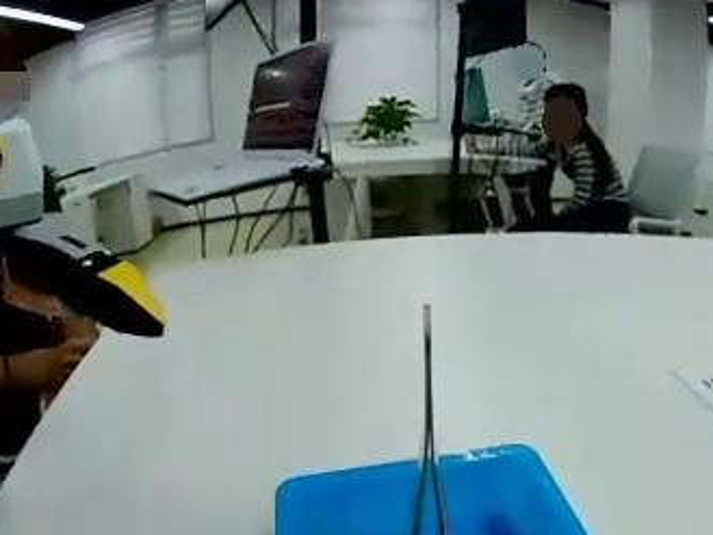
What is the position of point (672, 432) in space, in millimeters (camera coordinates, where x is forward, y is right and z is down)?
(251, 223, 108)

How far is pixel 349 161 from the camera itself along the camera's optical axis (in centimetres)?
224.1

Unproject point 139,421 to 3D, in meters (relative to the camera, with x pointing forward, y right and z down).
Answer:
(0.323, -0.178, 0.111)

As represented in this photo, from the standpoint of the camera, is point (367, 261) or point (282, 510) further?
point (367, 261)

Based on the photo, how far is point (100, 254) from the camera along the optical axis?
217 mm

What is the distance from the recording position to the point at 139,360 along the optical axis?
42.1 centimetres

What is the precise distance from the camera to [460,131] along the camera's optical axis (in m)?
1.866

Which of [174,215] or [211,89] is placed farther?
[174,215]

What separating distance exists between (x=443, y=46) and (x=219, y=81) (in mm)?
2175

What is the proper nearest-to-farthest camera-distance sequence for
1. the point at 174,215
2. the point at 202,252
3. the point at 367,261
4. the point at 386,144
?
1. the point at 367,261
2. the point at 386,144
3. the point at 202,252
4. the point at 174,215

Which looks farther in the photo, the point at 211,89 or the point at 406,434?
the point at 211,89

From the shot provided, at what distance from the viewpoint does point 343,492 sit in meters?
0.187

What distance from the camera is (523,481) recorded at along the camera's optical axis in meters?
0.182

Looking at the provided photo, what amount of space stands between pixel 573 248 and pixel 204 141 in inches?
167.47

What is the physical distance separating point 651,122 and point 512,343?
3.975 m

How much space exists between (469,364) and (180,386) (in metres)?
0.247

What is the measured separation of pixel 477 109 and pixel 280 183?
4.134 feet

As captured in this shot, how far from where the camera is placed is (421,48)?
421.4 cm

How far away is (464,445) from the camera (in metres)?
0.269

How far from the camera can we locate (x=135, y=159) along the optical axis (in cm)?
422.1

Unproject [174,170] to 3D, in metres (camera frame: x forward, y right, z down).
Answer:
(4.326, -1.840, -1.047)

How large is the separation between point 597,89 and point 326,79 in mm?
4316

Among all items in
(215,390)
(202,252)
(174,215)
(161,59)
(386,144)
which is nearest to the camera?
(215,390)
